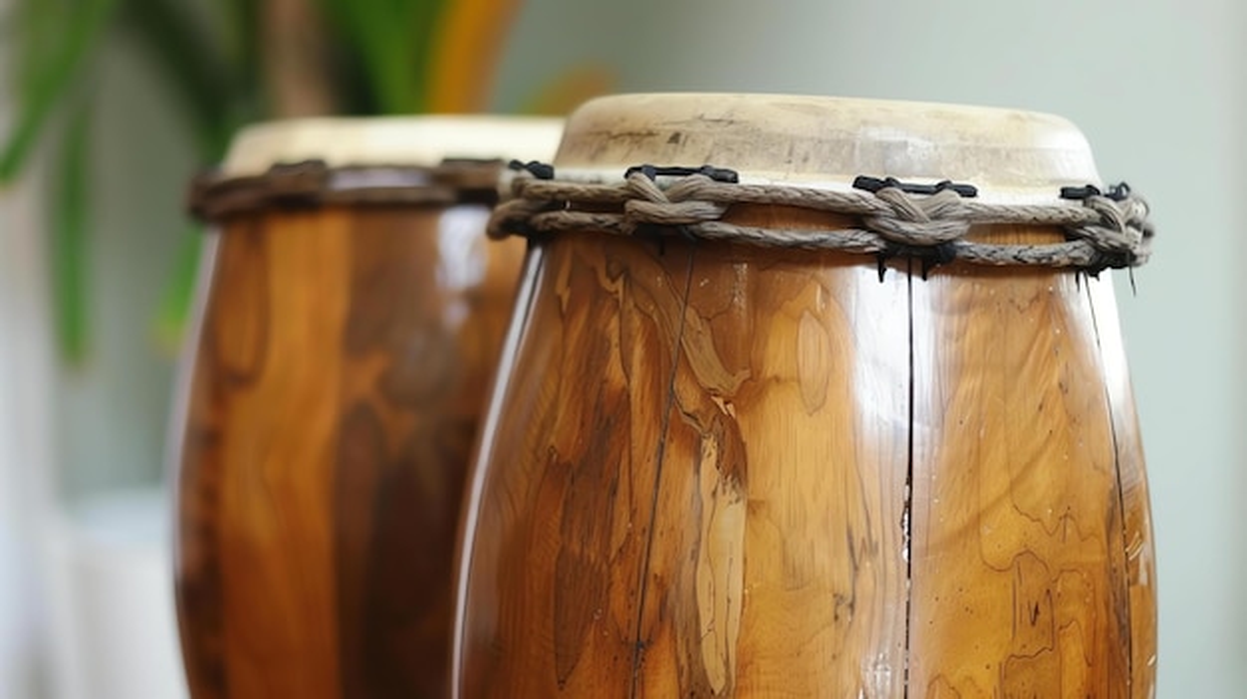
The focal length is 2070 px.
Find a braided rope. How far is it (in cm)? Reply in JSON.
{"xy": [873, 214], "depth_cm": 89.0}
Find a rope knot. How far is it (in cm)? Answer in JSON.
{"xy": [917, 218], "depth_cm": 88.8}
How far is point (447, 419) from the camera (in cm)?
124.6
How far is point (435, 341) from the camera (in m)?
1.239
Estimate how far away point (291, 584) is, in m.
1.259
